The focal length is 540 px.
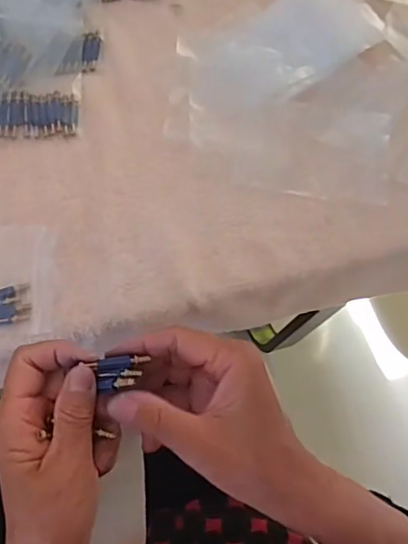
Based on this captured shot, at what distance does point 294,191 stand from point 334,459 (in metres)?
0.983

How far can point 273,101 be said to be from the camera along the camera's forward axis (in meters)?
0.456

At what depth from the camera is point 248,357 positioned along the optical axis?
0.976 ft

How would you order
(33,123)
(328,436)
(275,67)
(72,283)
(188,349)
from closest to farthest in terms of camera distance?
(188,349) → (72,283) → (33,123) → (275,67) → (328,436)

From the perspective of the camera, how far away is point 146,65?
459mm

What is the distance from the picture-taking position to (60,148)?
0.423 metres

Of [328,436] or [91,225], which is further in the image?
[328,436]

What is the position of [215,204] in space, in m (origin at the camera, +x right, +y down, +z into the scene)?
(0.007, -0.053, 0.422)

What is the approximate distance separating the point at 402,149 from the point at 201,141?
163 millimetres

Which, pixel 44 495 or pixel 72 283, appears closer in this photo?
pixel 44 495

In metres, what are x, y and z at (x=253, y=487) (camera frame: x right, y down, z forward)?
(0.024, 0.111, 0.289)

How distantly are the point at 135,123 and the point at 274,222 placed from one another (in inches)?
5.44

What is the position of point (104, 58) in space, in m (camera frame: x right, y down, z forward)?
(-0.087, -0.185, 0.458)

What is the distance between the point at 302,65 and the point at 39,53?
0.733 feet

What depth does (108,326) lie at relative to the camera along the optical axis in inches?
14.88

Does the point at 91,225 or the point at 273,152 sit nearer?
the point at 91,225

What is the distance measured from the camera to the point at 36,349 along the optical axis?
292mm

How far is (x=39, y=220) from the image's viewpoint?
394 millimetres

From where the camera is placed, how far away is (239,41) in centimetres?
47.0

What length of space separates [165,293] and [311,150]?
0.562ft

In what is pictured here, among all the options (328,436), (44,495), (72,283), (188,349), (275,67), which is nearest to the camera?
(44,495)

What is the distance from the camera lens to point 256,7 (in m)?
0.489

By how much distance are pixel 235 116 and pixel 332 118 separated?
8.1 cm
